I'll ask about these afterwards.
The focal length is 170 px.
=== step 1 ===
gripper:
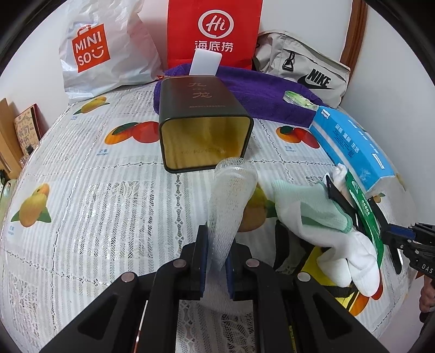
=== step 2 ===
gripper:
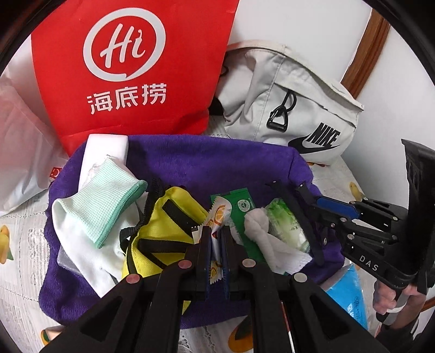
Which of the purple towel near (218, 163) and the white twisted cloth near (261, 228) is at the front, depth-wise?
white twisted cloth
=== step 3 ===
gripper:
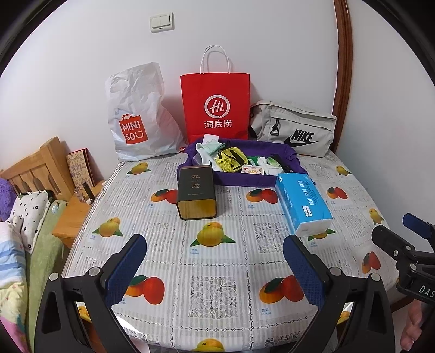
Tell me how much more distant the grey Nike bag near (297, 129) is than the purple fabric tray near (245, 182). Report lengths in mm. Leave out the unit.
83
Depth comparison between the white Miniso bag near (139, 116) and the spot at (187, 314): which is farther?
white Miniso bag near (139, 116)
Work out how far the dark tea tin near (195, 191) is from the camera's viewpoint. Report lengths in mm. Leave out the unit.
340
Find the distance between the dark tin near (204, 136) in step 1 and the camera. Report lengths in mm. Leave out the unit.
136
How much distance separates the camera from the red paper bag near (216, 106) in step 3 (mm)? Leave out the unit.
514
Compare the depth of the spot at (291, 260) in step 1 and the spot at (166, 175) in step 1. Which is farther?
spot at (166, 175) in step 1
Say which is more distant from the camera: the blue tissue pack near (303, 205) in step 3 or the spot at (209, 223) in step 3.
spot at (209, 223) in step 3
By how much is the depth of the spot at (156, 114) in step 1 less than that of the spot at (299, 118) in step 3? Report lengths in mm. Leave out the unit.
289
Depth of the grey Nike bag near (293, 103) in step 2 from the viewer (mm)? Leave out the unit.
191
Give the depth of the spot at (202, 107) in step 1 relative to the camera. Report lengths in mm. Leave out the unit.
126
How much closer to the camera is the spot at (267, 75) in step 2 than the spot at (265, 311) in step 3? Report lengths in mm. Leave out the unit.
32
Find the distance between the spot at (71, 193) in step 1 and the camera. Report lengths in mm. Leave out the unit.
131
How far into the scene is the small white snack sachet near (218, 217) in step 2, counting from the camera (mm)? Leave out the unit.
119
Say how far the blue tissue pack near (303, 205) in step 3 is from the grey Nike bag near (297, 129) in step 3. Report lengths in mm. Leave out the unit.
344
